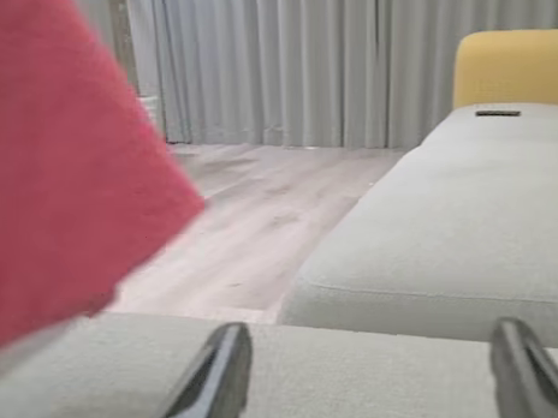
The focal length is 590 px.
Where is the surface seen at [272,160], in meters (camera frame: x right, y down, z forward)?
(-0.031, -0.282, 3.642)

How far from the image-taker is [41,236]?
0.290 metres

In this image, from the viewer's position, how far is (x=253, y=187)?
9.538 ft

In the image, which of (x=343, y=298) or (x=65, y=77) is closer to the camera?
(x=65, y=77)

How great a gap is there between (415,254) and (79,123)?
1.661ft

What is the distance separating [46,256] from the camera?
28.9 cm

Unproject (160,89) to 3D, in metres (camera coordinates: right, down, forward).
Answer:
(-0.791, -0.800, 4.338)

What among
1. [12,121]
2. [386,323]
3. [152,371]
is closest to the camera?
[12,121]

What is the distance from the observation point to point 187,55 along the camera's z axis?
4.320 metres

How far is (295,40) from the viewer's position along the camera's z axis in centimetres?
403.4

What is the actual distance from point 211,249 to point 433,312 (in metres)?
1.426

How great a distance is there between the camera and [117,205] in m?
0.295

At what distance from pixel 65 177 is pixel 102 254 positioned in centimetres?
3.9

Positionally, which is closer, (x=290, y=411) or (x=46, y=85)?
(x=46, y=85)

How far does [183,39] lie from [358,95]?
4.145 ft

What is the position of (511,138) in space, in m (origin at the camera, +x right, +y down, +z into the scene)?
(0.625, -0.192, 1.566)

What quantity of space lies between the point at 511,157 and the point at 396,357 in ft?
3.111

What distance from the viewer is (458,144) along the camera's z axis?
58.98 inches

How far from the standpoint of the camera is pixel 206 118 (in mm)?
4374

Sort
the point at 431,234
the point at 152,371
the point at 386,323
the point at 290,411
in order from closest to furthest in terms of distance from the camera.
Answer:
the point at 290,411 → the point at 152,371 → the point at 386,323 → the point at 431,234

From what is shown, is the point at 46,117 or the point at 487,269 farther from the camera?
the point at 487,269

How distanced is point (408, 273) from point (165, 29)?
156.36 inches

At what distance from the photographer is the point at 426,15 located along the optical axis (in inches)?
146.47
